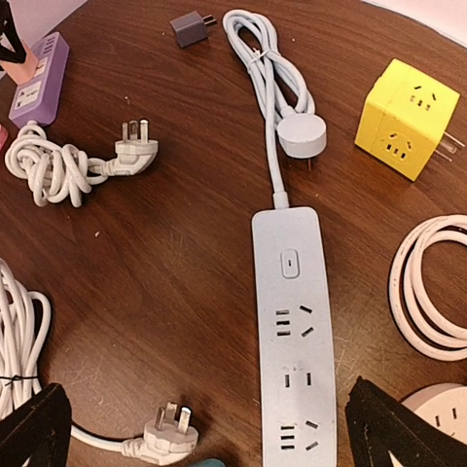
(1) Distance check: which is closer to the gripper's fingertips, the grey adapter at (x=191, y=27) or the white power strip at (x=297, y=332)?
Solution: The white power strip.
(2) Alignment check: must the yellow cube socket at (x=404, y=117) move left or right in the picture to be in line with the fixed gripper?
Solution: Left.
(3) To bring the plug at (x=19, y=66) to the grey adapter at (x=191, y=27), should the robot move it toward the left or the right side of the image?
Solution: Right.
